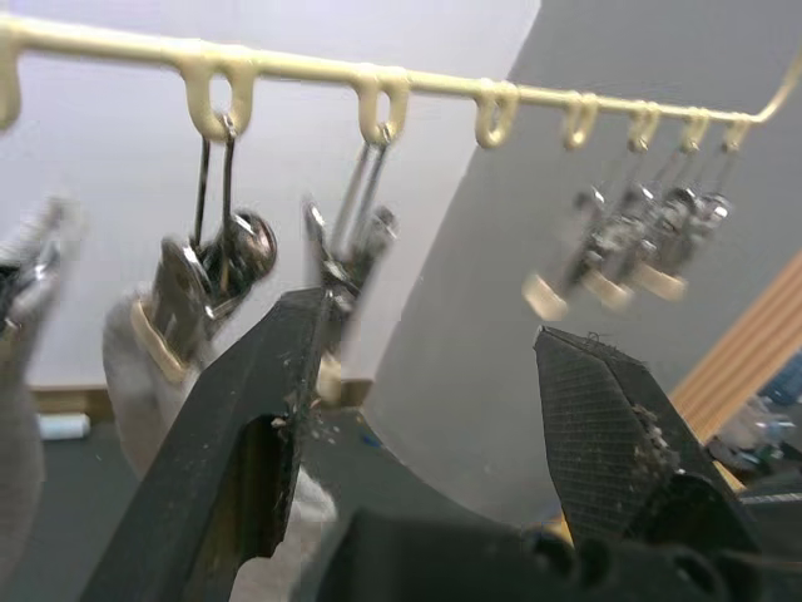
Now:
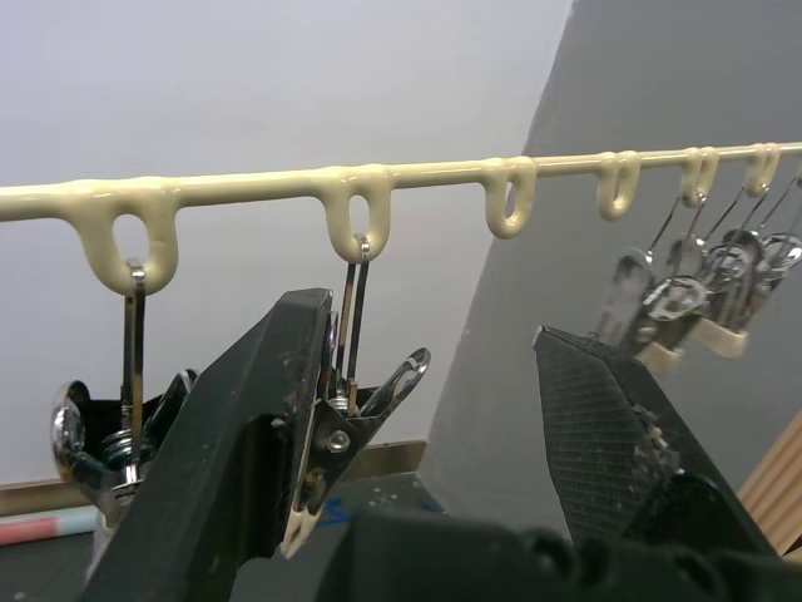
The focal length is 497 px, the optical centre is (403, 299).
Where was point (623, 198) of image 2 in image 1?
[581, 133]
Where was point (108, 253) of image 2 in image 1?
moved
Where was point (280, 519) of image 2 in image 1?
on the gripper
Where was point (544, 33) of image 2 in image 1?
out of view
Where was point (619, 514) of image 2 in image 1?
on the gripper
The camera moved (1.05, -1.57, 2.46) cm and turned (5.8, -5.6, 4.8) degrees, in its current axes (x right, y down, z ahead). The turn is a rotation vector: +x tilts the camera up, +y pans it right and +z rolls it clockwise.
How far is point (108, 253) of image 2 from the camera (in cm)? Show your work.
In image 1: it moved, so can't triangulate
Depth ≈ 10.8 cm
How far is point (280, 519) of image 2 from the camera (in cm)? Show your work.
In image 1: it moves with the camera, so can't triangulate
Depth ≈ 7.2 cm
